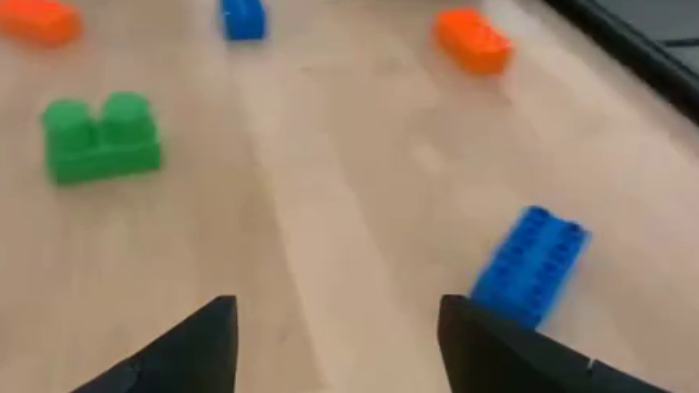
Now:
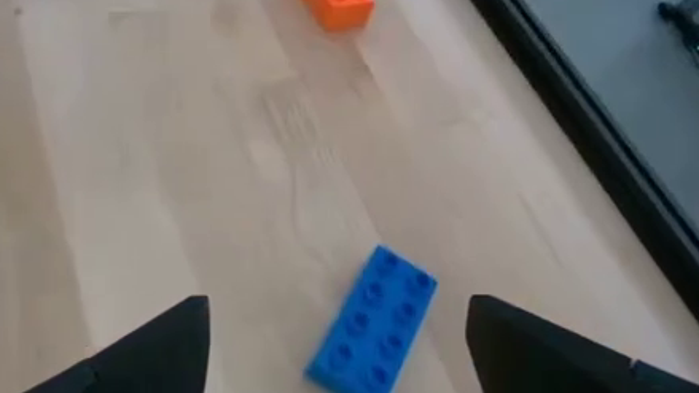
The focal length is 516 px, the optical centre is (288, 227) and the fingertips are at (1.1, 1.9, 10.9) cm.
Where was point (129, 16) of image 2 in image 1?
[315, 70]
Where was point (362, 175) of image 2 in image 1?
[509, 168]
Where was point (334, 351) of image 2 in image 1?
[496, 274]
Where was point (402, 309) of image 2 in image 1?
[556, 247]
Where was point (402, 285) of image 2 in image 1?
[555, 232]
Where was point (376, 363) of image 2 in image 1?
[535, 283]
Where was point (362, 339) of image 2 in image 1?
[521, 267]
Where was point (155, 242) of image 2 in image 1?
[339, 207]
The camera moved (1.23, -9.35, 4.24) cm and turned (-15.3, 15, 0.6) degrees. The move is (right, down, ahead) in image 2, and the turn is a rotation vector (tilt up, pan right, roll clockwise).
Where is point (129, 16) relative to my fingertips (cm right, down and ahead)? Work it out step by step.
Same point in image 1: (315, 70)
Lens distortion: small
Without the rotation = (315, 70) rotated by (15.3, -15, -0.6) degrees = (169, -105)
Disparity in y = -105 - 16 = -121 px
Pixels from centre = -105 - 227 = -332 px
Depth = (focal length · move down - pixels from centre · move ahead) / disparity = (516 · (-9.35) - (-332) · 4.24) / (-121) = (-4824.6 - (-1407.68)) / (-121) = -3416.92 / (-121) = 28.2 cm
Right of the camera = (x - centre x) · depth / focal length = (129 - 288) · 28.2 / 516 = -8.7 cm
Down from the camera = (y - centre y) · depth / focal length = (16 - 227) · 28.2 / 516 = -11.5 cm
From the fingertips = (right, down, depth) - fingertips = (-8.7, -11.5, 28.2) - (1.1, 1.9, 10.9) = (-9.8, -13.4, 17.3) cm
Between the fingers? no
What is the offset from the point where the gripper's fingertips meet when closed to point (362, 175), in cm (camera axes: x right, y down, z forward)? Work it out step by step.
Same point in image 1: (509, 168)
Lens distortion: small
Without the rotation = (509, 168) rotated by (15.3, -15, -0.6) degrees = (369, 28)
Disparity in y = 28 - 175 = -147 px
Pixels from centre = 28 - 227 = -199 px
Depth = (focal length · move down - pixels from centre · move ahead) / disparity = (516 · (-9.35) - (-199) · 4.24) / (-147) = (-4824.6 - (-843.76)) / (-147) = -3980.84 / (-147) = 27.1 cm
Right of the camera = (x - centre x) · depth / focal length = (362 - 288) · 27.1 / 516 = 3.9 cm
Down from the camera = (y - centre y) · depth / focal length = (175 - 227) · 27.1 / 516 = -2.7 cm
From the fingertips = (right, down, depth) - fingertips = (3.9, -2.7, 27.1) - (1.1, 1.9, 10.9) = (2.8, -4.6, 16.2) cm
Between the fingers? no
